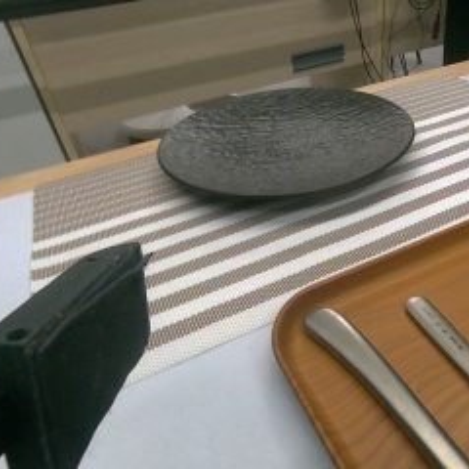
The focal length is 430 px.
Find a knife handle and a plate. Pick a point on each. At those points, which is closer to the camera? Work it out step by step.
Knife handle: at (333, 331), depth ≈ 19.4 cm
Plate: at (298, 141), depth ≈ 36.2 cm
Depths: 19.4 < 36.2
Closer to the camera: knife handle
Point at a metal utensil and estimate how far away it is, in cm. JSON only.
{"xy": [425, 313], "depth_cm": 20.0}
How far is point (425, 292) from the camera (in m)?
0.215
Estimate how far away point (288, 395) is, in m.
0.178
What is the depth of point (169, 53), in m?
1.300
